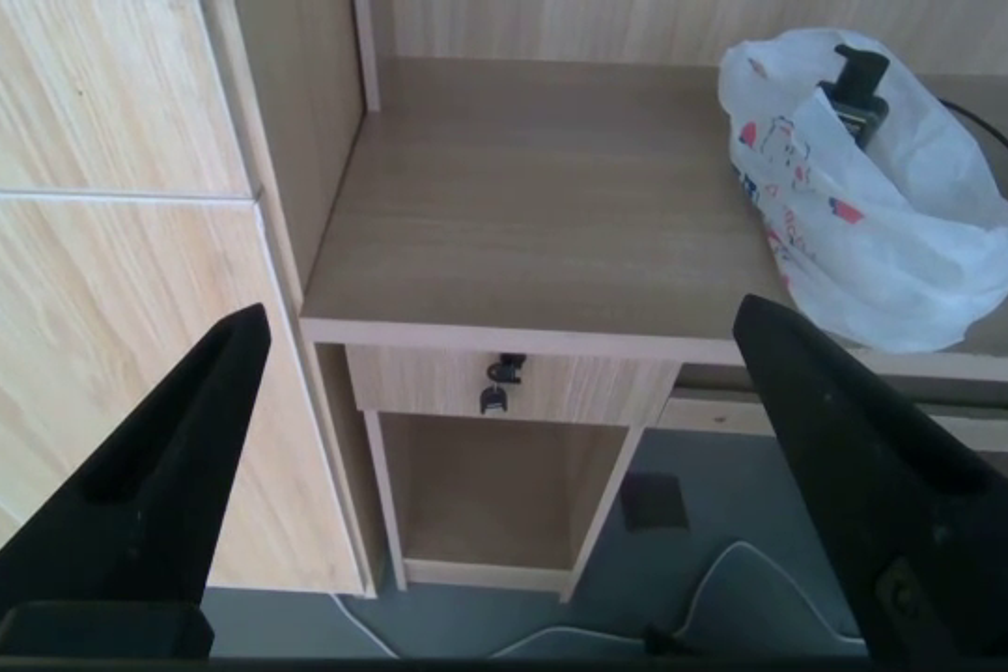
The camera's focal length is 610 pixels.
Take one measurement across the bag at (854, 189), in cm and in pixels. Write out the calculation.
Real span ≈ 29.5 cm
Edges: (721, 62), (987, 316)
Span in pixels = sqrt((987 - 721)^2 + (316 - 62)^2) = 368 px
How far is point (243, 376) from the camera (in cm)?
11.6
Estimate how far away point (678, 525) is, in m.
1.08
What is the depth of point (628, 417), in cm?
58.0
